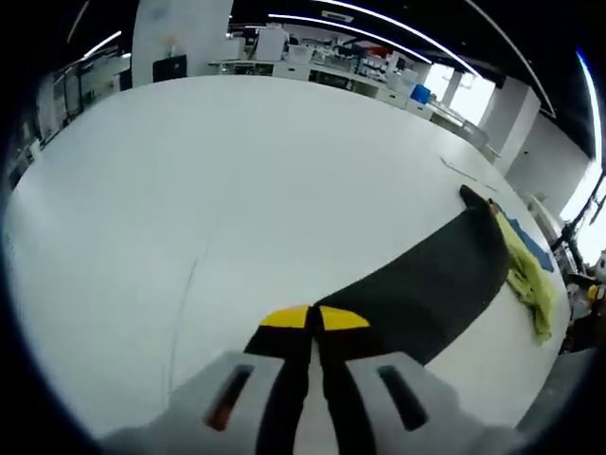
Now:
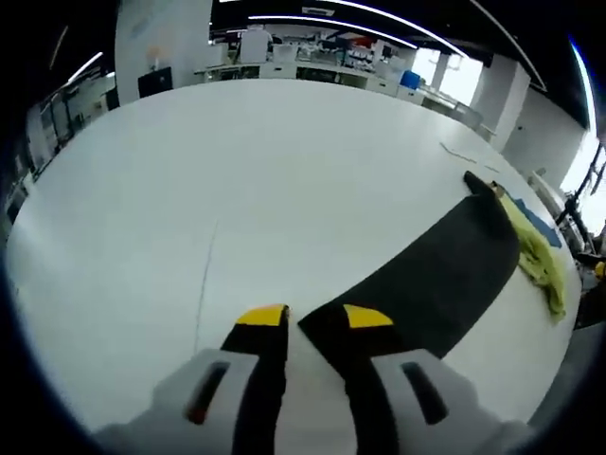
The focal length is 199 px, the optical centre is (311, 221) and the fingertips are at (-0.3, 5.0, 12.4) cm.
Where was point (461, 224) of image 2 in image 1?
[455, 237]
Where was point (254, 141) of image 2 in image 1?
[257, 136]
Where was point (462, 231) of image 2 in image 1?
[456, 244]
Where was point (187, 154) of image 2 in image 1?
[193, 141]
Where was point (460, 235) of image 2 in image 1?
[453, 248]
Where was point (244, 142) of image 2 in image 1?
[248, 136]
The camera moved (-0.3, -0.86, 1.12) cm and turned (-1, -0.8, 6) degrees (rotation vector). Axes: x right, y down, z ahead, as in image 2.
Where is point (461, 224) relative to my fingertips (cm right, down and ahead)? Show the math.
Same point in image 1: (455, 237)
Lens distortion: too large to triangulate
Depth: about 19.9 cm
Right of the camera: about 18.9 cm
Down from the camera: about 0.3 cm
From the fingertips = (right, down, depth) - fingertips = (18.9, 0.3, 19.9) - (-0.3, 5.0, 12.4) = (19.2, -4.7, 7.5) cm
Is that point where the fingertips would close? no
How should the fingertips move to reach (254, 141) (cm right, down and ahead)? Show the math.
Same point in image 1: (257, 136)
Lens distortion: small
Corrected for the turn = (257, 136) rotated by (1, 0.8, -6) degrees = (251, 138)
Disparity in x = 251 - 254 = -3 px, too small to triangulate
Depth: about 27.4 cm
Right of the camera: about -8.6 cm
Down from the camera: about -12.1 cm
From the fingertips = (right, down, depth) - fingertips = (-8.6, -12.1, 27.4) - (-0.3, 5.0, 12.4) = (-8.3, -17.1, 15.0) cm
Is that point where the fingertips would close? no
